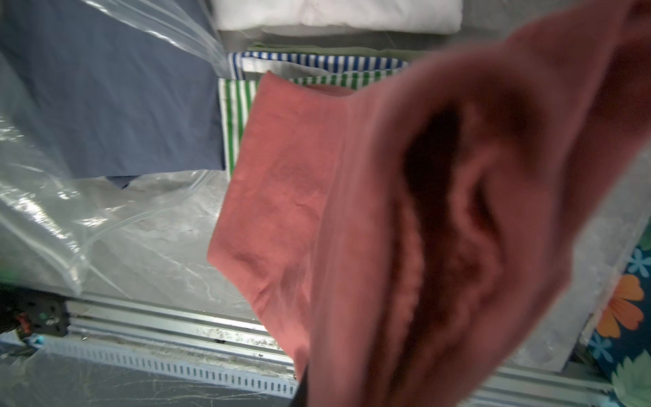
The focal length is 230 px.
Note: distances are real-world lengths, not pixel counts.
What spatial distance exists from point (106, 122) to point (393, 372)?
0.319 metres

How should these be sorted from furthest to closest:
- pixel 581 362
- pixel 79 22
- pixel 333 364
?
pixel 581 362 > pixel 79 22 > pixel 333 364

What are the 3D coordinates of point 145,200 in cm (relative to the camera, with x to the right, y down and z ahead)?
(-24.7, 0.1, 30.2)

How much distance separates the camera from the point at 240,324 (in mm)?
335

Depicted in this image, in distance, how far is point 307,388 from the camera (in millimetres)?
63

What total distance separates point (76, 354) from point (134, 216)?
0.273m

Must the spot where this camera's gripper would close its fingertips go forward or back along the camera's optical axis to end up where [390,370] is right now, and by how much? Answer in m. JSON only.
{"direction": "back", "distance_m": 0.037}

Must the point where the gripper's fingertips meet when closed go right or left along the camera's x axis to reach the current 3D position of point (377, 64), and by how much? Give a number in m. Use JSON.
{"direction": "right", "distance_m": 0.039}

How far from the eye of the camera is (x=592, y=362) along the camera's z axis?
12.44 inches

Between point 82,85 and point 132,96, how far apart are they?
4.4 centimetres

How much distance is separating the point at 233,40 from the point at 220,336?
0.368 metres

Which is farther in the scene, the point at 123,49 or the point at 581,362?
the point at 581,362

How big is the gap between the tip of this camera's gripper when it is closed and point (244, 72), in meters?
0.218

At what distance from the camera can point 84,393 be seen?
0.397 meters

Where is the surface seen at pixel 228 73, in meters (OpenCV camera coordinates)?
(-0.101, -0.114, 0.221)

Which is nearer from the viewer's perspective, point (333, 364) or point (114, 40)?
point (333, 364)

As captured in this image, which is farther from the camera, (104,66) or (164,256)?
(164,256)

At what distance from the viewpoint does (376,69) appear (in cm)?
20.5

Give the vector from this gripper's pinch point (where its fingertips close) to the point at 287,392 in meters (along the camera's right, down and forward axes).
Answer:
(-0.072, 0.231, 0.262)

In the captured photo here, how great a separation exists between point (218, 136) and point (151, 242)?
0.195 m

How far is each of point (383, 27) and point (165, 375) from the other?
0.544 m

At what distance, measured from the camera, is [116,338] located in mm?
359

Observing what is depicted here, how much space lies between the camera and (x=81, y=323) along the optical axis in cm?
36.2

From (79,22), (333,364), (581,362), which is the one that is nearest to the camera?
(333,364)

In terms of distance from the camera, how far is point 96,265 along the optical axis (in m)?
0.338

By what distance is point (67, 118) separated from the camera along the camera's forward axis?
0.228 meters

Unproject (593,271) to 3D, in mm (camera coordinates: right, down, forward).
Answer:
(320, 82, 279)
